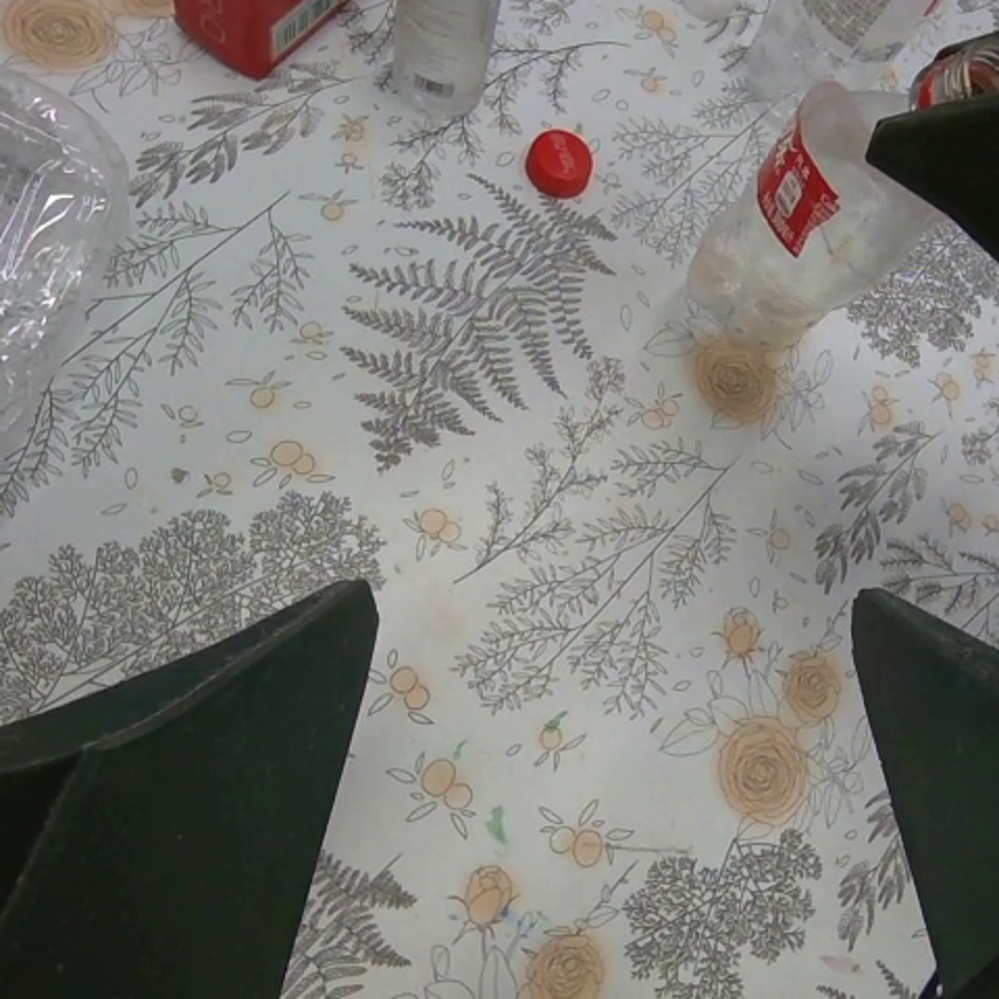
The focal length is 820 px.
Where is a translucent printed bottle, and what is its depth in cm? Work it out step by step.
Pixel: (442, 36)
Endpoints: (394, 60), (488, 60)
Apparent span = 488 - 394 = 94 px
True span ~ 4.0 cm
Distance from the camera = focal length * true span / apparent span = 820 * 4.0 / 94 = 34.9 cm
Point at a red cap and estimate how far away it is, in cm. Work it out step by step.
Pixel: (558, 165)
Endpoints: (549, 195), (570, 132)
Apparent span = sqrt((570 - 549)**2 + (195 - 132)**2) = 66 px
True span ~ 3.1 cm
Distance from the camera = focal length * true span / apparent span = 820 * 3.1 / 66 = 38.5 cm
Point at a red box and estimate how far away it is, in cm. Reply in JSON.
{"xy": [248, 36], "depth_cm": 32.3}
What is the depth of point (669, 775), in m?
0.315
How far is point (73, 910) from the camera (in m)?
0.071
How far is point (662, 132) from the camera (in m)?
0.402
